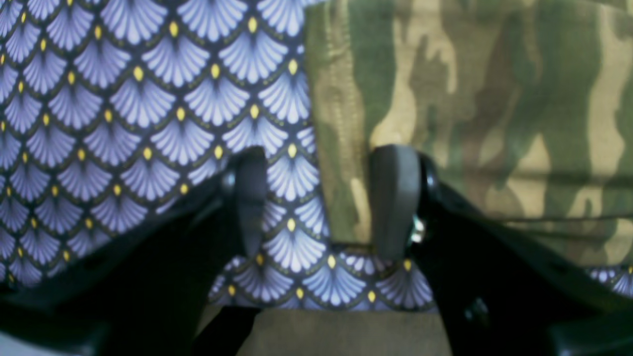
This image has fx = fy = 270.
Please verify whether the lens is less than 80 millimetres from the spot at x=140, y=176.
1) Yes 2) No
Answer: 2
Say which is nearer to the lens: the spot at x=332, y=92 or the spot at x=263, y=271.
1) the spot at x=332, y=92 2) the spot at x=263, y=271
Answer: 1
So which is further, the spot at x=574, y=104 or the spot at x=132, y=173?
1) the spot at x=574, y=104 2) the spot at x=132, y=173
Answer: 2
